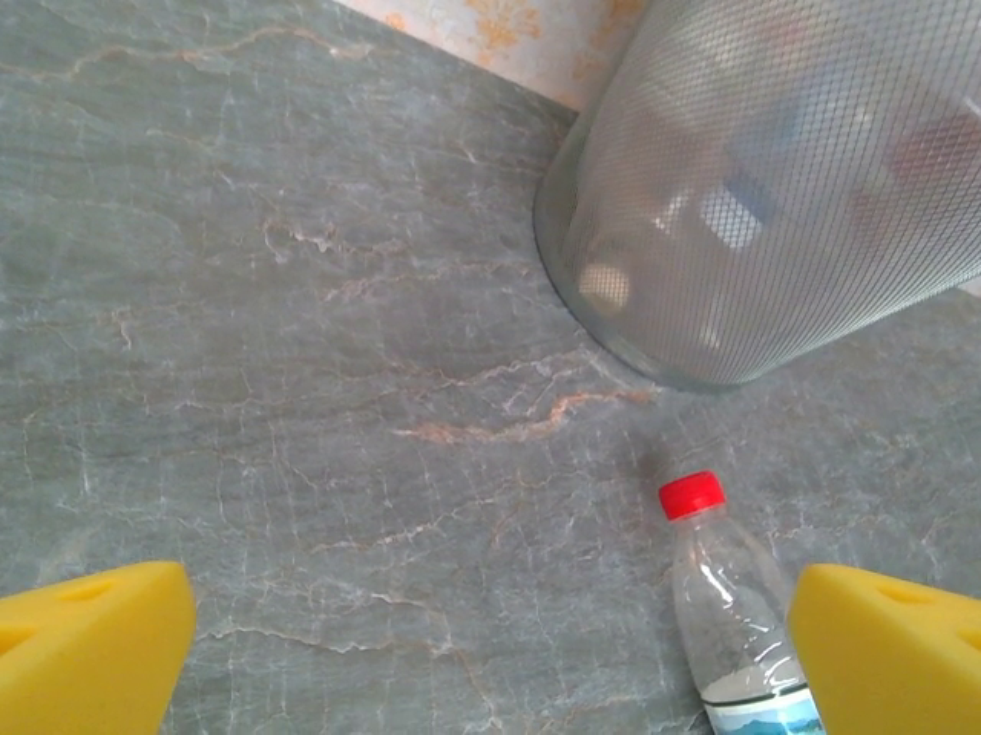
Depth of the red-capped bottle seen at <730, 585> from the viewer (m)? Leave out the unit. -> 0.313
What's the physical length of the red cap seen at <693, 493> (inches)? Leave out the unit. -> 1.2
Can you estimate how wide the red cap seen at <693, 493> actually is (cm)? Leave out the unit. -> 1.8
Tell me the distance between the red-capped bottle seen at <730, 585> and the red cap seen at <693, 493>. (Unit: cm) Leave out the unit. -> 5.4
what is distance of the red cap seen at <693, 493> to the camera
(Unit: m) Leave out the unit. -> 0.306
